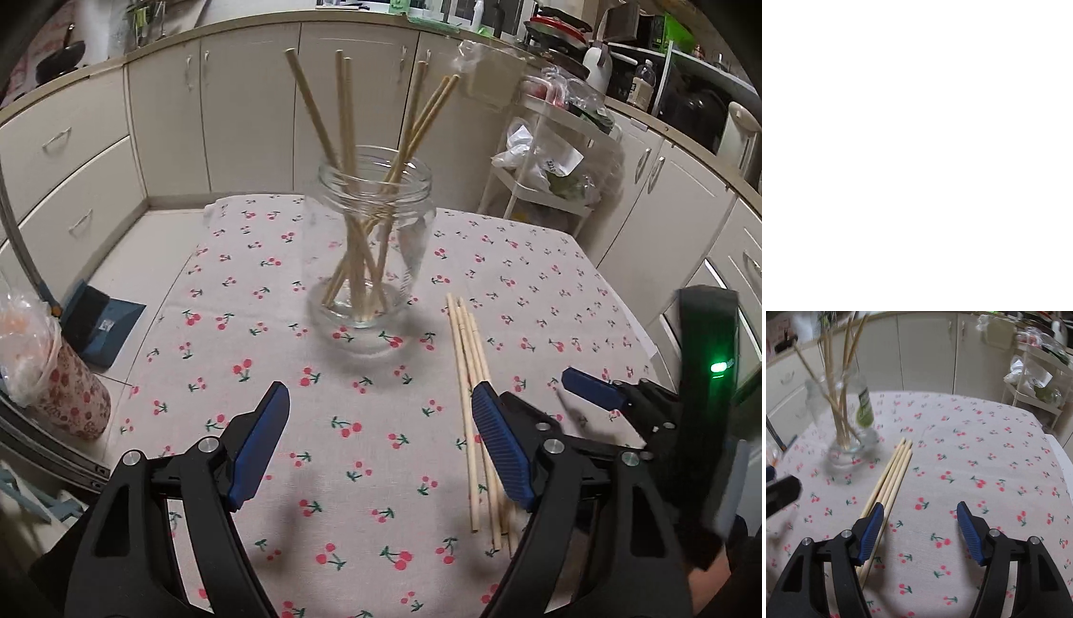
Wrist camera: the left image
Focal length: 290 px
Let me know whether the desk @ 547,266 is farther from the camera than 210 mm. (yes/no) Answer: Yes.
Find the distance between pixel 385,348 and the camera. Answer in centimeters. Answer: 21.5 cm or so.
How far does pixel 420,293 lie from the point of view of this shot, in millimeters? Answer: I'd say 259 mm.
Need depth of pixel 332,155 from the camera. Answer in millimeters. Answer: Its depth is about 146 mm.
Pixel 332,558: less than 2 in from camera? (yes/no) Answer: No.
